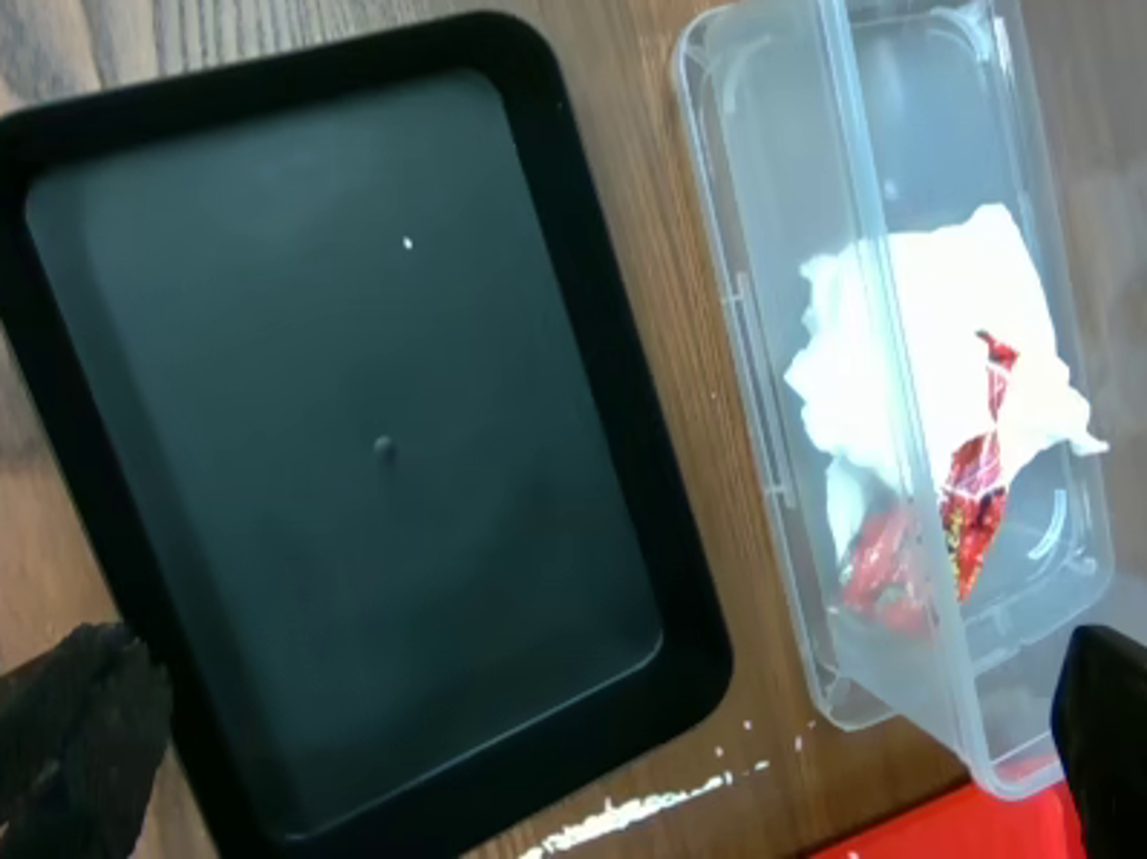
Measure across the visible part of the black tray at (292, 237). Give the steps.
Physical span ≈ 19.3 cm
Opposite edges: (86, 526), (641, 360)
Span in the image = sqrt((641 - 86)^2 + (526 - 360)^2) = 579 px
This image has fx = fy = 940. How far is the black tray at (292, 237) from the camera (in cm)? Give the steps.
Depth = focal length * physical span / span in the image = 940 * 19.3 / 579 = 31.3 cm
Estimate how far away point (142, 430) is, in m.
0.309
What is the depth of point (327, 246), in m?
0.329
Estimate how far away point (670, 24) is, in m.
0.380
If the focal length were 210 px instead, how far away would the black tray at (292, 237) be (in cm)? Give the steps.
Depth = focal length * physical span / span in the image = 210 * 19.3 / 579 = 7.0 cm
